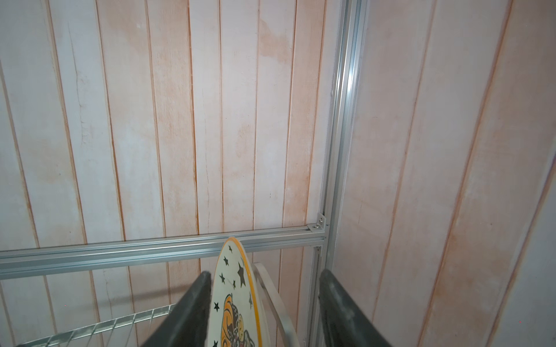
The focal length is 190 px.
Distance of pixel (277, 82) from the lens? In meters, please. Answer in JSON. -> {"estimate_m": 0.38}
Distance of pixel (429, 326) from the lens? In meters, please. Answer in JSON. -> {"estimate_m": 0.26}
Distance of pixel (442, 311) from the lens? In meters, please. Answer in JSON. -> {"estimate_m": 0.24}
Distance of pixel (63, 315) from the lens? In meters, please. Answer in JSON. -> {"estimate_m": 0.39}
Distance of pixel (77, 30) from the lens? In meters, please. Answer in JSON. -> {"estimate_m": 0.31}
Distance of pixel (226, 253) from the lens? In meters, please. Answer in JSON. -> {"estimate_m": 0.23}
